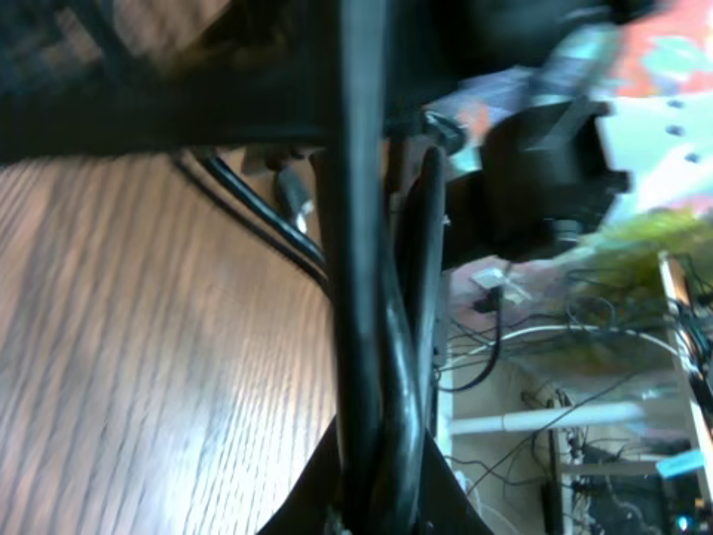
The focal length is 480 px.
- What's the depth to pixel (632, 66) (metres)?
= 0.861
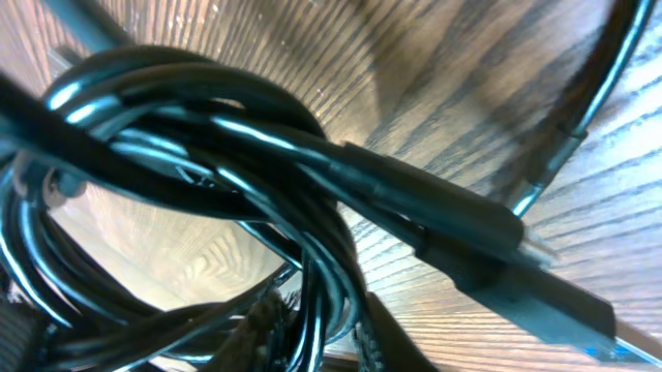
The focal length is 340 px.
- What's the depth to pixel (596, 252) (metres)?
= 0.107
